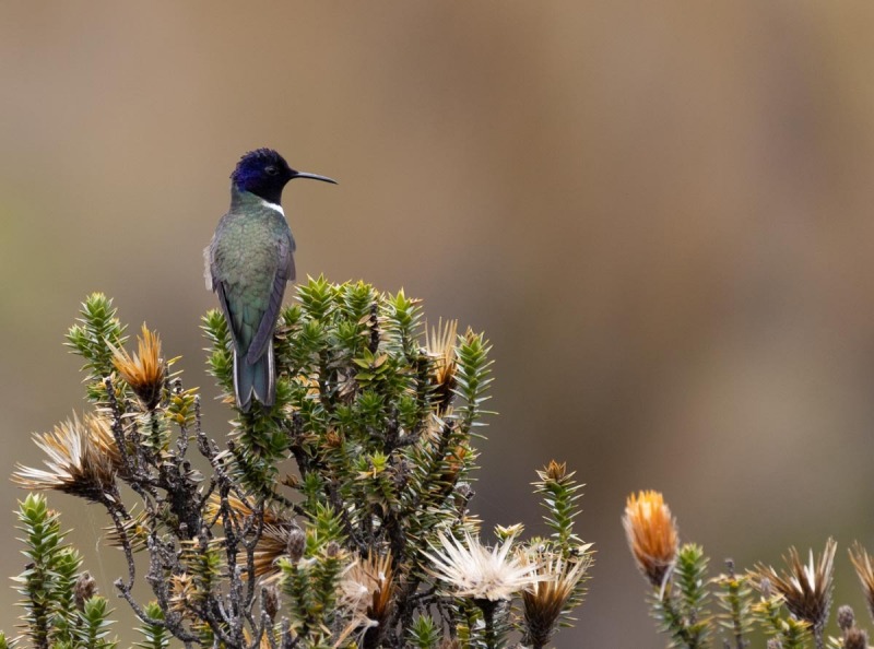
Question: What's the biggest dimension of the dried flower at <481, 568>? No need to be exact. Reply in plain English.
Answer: The estimate for the length of the dried flower at <481, 568> is 2 inches.

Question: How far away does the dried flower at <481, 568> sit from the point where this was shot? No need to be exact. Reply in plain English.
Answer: From the lens, the dried flower at <481, 568> is about 22 inches away.

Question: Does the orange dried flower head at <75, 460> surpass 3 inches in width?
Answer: nope

